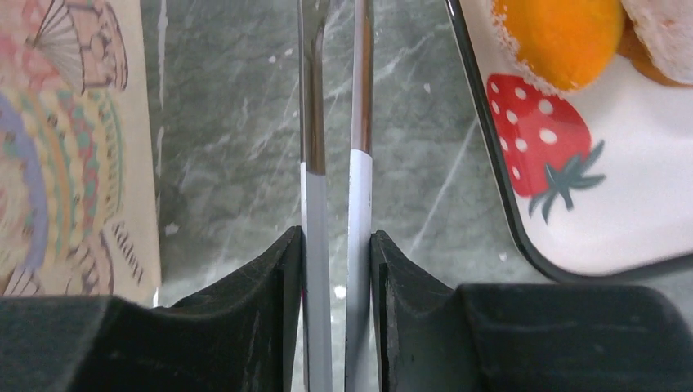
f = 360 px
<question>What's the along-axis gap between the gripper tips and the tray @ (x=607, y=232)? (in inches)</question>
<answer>Still 1.2 inches.</answer>
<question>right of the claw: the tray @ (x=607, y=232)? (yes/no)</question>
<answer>yes</answer>
